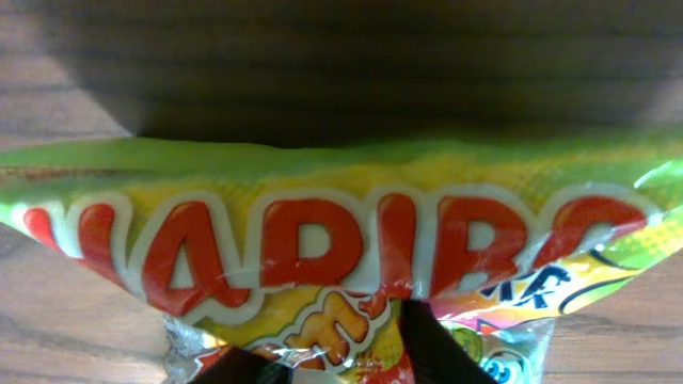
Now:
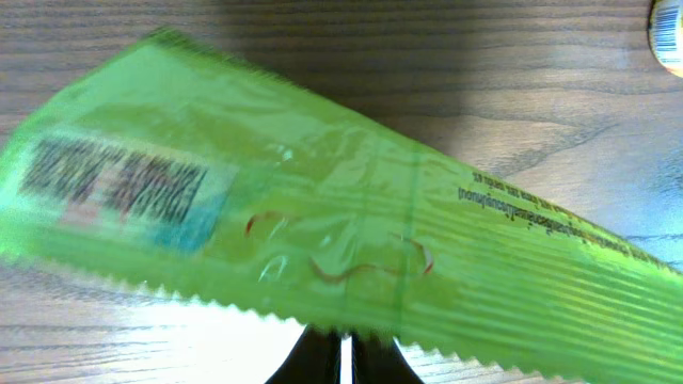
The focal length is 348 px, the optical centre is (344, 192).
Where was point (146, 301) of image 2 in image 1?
[131, 356]
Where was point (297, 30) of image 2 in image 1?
out of view
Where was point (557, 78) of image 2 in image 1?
out of view
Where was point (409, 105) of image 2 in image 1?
[573, 105]
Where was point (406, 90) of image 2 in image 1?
[574, 76]
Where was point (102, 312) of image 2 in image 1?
[76, 362]
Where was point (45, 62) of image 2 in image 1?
out of view
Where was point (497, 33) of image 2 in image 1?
out of view
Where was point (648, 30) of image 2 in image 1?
out of view
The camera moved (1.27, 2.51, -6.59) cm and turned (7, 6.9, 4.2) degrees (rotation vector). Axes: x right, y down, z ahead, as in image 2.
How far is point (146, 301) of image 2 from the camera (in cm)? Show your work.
In image 1: (131, 356)
Lens distortion: small
With the camera's turn undone = (131, 356) rotated by (-7, -6.9, -4.2) degrees = (66, 450)
Disparity in y = 450 - 301 = 149 px
Pixels from centre = 450 - 192 = 258 px
Depth = (focal length · move down - pixels from centre · move ahead) / disparity = (348 · 2.51 - 258 · (-6.59)) / 149 = (873.48 - (-1700.22)) / 149 = 2573.7 / 149 = 17.3 cm
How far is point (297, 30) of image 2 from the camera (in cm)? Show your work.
In image 1: out of view, so can't triangulate
Depth ≈ 13.6 cm
